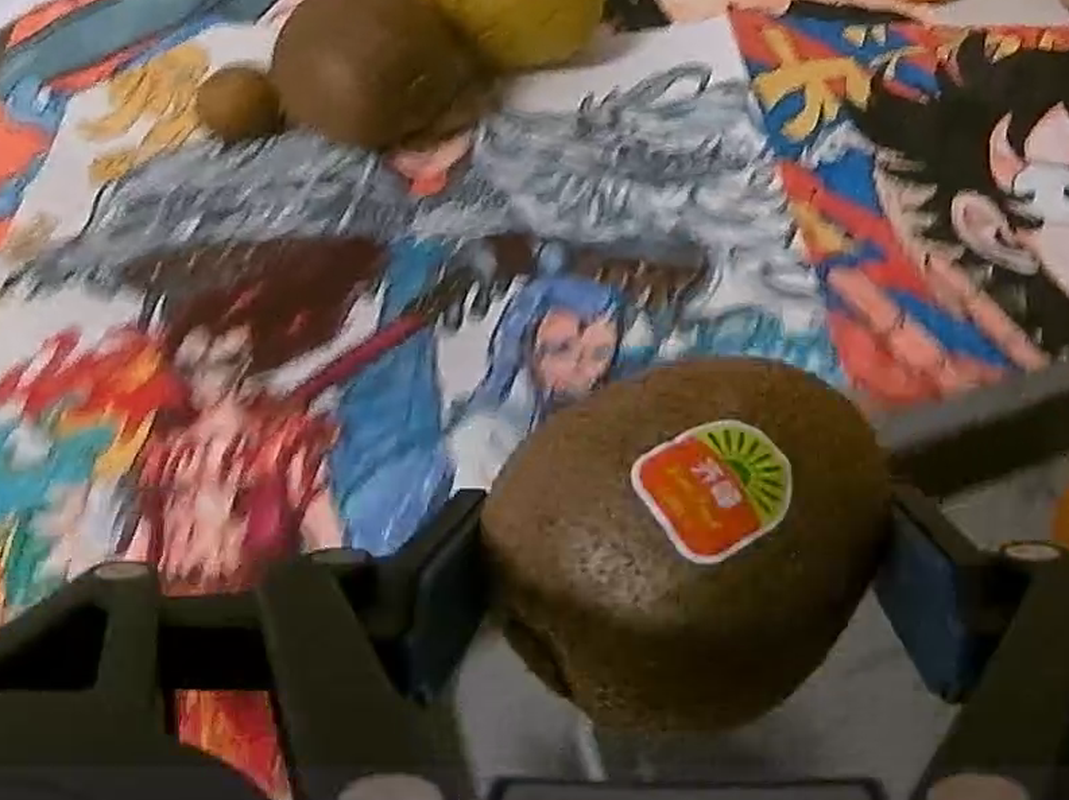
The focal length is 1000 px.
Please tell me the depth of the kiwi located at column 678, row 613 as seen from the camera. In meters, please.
0.118 m
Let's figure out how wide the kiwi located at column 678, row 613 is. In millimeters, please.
50 mm
